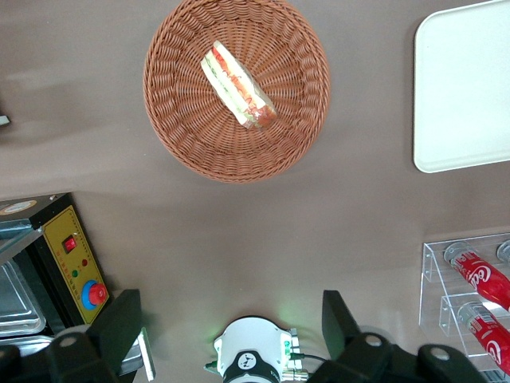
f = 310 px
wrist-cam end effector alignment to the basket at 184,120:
113 mm left, 120 mm up
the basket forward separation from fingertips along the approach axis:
406 mm
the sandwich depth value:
436 mm
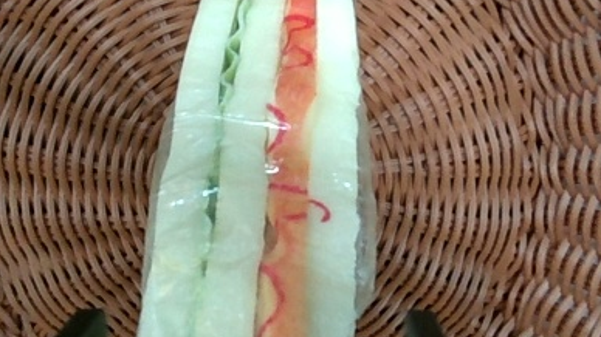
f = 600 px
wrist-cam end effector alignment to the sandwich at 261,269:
2 mm right, 27 mm up
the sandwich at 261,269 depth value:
135 mm
